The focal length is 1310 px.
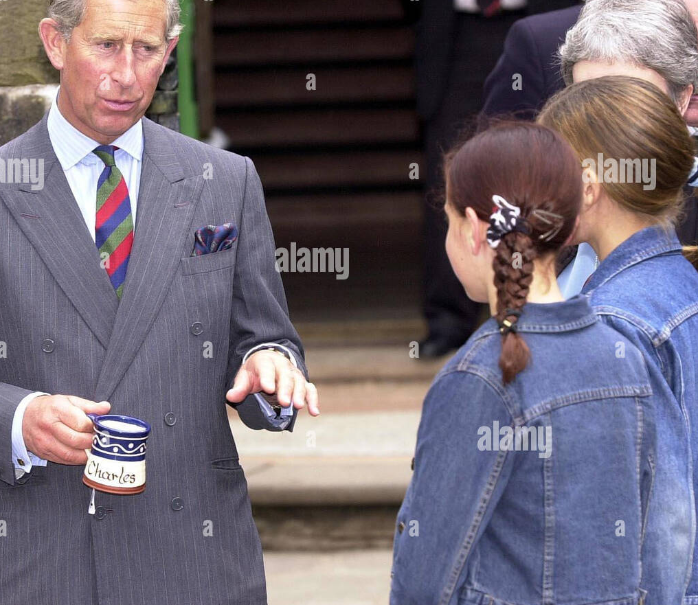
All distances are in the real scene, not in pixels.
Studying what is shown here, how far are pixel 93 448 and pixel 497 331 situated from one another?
2.63ft

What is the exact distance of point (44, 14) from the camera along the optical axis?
4287 millimetres

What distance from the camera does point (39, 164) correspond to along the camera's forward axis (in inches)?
110

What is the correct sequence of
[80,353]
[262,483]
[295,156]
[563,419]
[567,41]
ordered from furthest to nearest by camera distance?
[295,156], [262,483], [567,41], [80,353], [563,419]

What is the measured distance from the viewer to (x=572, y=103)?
8.49 feet

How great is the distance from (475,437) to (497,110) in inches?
84.2

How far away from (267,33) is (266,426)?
7140mm

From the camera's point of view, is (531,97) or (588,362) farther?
(531,97)

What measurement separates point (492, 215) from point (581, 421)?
37 centimetres

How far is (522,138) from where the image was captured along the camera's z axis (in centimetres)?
223

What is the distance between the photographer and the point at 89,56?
274 centimetres

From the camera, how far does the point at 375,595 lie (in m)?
5.30

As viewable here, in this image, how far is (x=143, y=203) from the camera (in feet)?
9.15

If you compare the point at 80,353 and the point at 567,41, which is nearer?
the point at 80,353

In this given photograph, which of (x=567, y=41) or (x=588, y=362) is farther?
(x=567, y=41)

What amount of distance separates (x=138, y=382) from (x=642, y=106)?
3.77 feet

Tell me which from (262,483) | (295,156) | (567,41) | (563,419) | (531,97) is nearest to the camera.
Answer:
(563,419)

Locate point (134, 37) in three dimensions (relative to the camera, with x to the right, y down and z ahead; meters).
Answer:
(-0.45, -0.56, 2.76)

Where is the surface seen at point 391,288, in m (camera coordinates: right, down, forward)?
(0.26, -0.09, 8.08)

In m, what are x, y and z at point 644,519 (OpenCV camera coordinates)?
(0.52, 0.38, 2.32)

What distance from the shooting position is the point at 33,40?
430 cm

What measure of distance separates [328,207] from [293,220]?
1.02ft

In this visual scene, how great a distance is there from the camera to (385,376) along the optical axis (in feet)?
21.9
